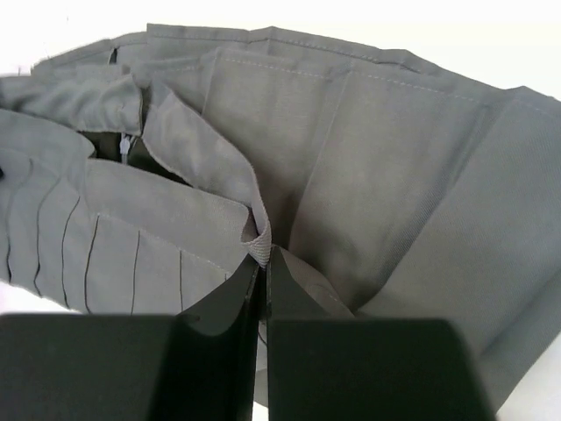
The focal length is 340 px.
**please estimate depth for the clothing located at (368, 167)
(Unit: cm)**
It's 18.9 cm away.

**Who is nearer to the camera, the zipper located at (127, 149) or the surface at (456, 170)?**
The nearer one is the surface at (456, 170).

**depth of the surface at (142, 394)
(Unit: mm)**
Roughly 29 mm from the viewpoint.

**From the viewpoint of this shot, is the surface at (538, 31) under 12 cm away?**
no

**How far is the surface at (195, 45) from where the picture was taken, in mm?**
The camera is 228 mm from the surface at (195, 45).

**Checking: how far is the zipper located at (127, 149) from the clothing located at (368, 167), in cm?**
~17.3 cm

